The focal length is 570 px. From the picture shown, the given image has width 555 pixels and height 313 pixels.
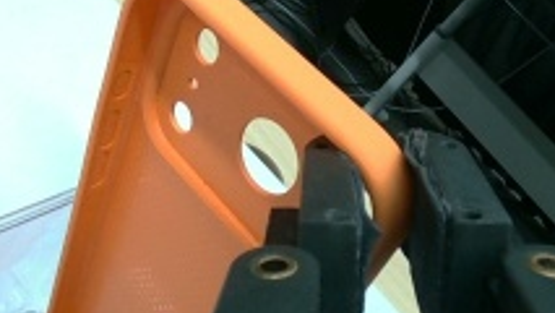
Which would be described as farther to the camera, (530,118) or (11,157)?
(530,118)

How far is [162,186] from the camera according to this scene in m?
0.130

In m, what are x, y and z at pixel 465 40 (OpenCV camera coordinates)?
(0.555, -0.343, 1.622)

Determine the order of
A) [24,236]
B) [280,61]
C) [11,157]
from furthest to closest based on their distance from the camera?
[11,157] → [24,236] → [280,61]

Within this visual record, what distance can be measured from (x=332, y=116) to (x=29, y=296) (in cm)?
17.2

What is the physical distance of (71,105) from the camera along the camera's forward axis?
0.289 metres

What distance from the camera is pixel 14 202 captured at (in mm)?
240

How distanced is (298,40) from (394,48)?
1.018ft

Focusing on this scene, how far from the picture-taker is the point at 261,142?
0.356 meters

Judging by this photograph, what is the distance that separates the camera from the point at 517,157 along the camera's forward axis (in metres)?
1.532

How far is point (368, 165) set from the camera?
0.088m

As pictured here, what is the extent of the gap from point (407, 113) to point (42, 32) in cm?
162.6

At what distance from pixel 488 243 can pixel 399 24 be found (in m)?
1.768

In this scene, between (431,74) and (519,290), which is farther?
(431,74)

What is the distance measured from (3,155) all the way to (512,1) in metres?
1.560

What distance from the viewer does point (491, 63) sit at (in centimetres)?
164.3

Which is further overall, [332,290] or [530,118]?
[530,118]

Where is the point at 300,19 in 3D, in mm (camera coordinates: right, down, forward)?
(81, -456, 1879)

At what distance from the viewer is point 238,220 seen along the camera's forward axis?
0.391 feet

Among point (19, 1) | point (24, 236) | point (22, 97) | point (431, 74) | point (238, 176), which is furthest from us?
point (431, 74)

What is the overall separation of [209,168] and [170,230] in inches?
0.94

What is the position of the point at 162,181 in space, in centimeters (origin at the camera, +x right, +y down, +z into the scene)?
(-2.5, 0.5, 12.9)

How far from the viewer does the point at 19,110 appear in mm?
271
